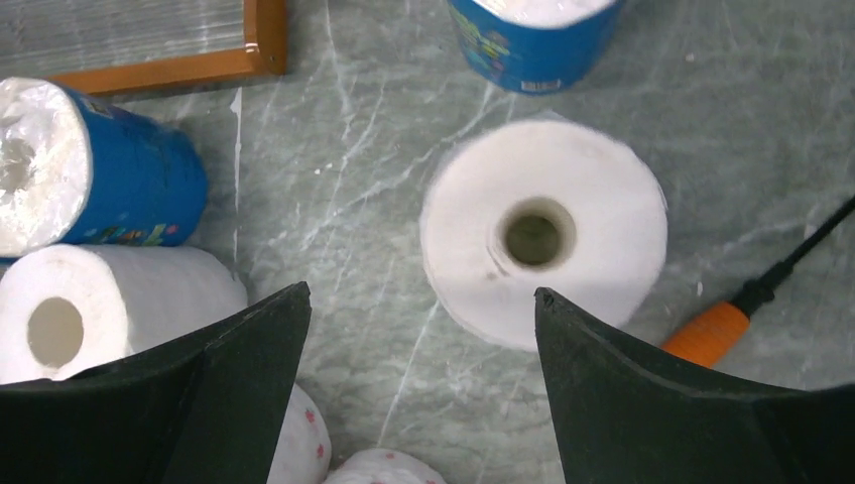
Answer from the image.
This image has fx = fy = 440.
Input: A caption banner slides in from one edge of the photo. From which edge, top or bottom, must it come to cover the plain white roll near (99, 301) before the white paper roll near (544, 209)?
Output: Bottom.
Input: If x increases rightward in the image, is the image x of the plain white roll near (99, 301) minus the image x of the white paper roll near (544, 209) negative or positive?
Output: Negative.
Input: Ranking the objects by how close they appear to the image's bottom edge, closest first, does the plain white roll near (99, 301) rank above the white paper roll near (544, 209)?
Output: Yes.
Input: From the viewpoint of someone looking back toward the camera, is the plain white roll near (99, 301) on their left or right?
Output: Right.
